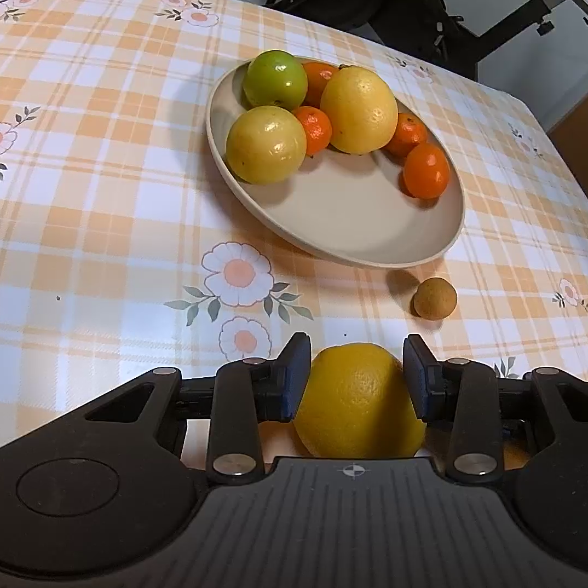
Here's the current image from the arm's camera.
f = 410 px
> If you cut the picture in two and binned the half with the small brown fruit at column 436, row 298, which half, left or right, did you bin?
right
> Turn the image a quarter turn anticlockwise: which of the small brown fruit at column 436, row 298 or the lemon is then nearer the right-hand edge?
the lemon
